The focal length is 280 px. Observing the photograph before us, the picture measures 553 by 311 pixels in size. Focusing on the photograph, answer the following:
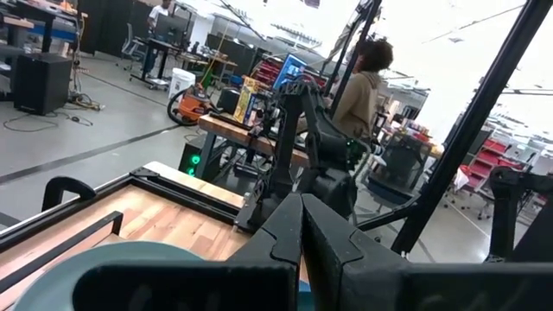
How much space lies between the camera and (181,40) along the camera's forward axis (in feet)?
17.61

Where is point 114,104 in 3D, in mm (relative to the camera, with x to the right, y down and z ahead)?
(-2553, -823, 4330)

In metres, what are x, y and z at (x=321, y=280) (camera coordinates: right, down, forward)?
(0.012, 0.033, 0.075)

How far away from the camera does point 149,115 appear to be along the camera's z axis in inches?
178.24

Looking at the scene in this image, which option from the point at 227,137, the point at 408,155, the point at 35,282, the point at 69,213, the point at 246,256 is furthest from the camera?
the point at 408,155

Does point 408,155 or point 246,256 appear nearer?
point 246,256

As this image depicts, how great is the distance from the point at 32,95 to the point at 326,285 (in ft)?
13.32

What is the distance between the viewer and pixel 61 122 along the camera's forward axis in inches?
122.80

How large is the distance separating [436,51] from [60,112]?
572.3 centimetres

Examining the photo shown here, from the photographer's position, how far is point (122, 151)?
9.852 ft

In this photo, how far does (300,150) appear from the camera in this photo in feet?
4.82

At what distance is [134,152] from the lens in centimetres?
308.8

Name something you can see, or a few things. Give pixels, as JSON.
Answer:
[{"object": "person", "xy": [361, 82]}, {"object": "mint plate", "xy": [130, 255]}]

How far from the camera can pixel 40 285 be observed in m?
0.24

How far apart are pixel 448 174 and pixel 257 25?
5413 millimetres

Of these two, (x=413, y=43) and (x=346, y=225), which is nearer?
(x=346, y=225)

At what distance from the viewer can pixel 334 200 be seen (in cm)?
47.8

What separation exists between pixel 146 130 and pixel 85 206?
356.6 centimetres
